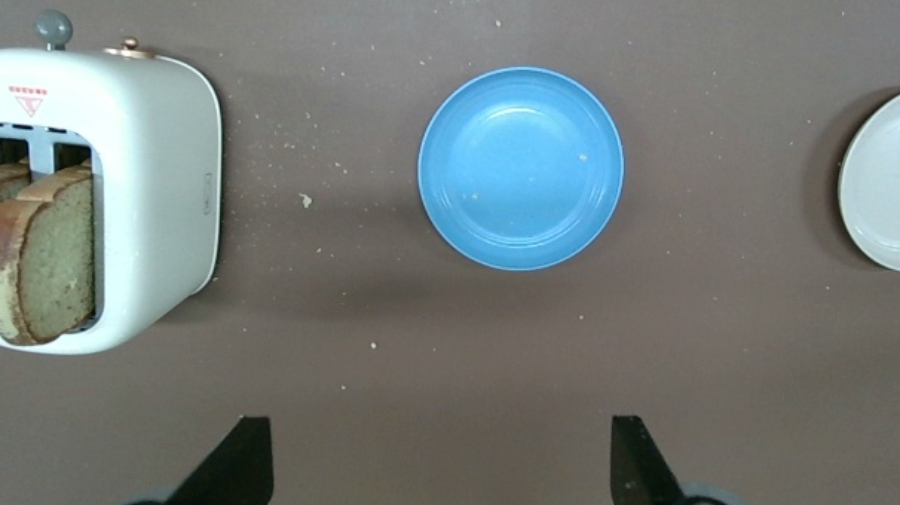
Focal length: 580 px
Q: how far left or right do the fingers have to go to be in line with the blue plate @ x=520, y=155
Give it in inches. Count right as positive.
A: +1.9
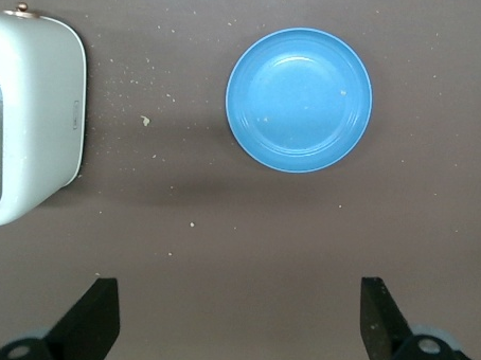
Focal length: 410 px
Q: how far left or right do the fingers have to go to be in line with the white toaster
Give it in inches. Count right as positive.
A: -9.0
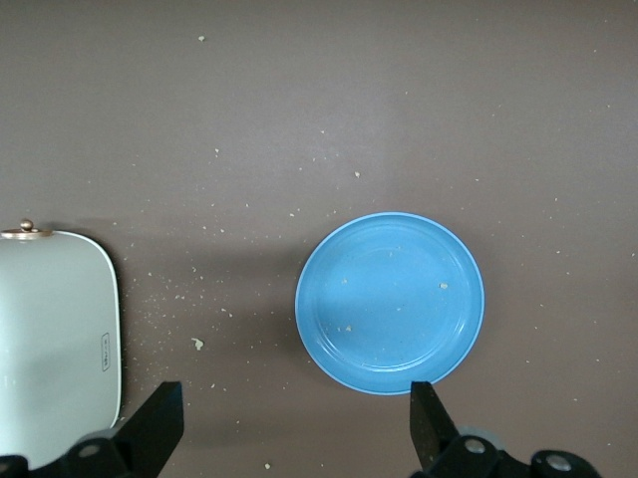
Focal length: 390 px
Q: how far left or right do the fingers have to go to be in line with the blue plate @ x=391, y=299
Give it in inches. Positive means right.
A: +3.4
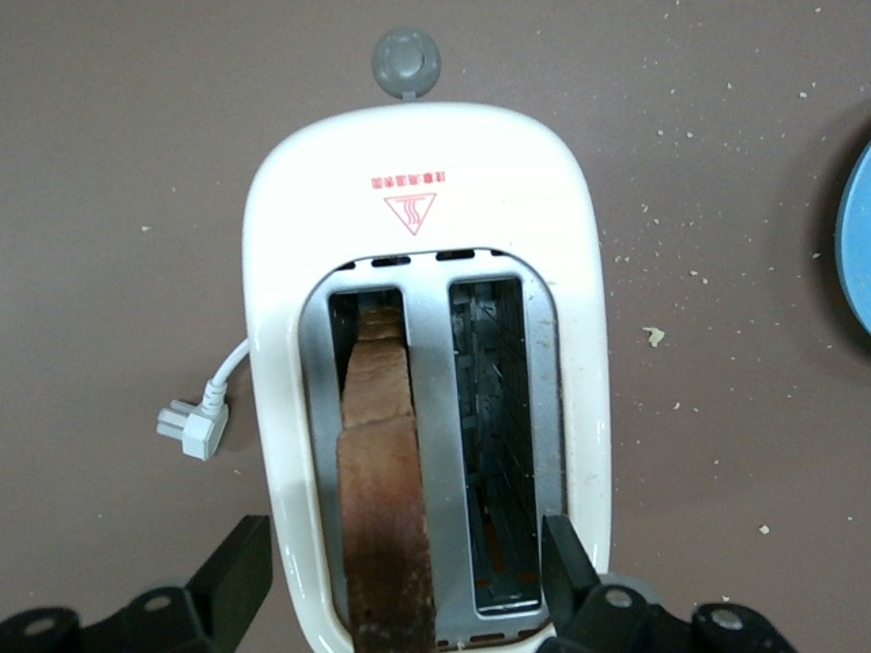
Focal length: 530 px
Q: how far left or right do the fingers have to go to be in line with the blue plate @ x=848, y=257
Give it in inches. Count right as positive.
A: +10.5
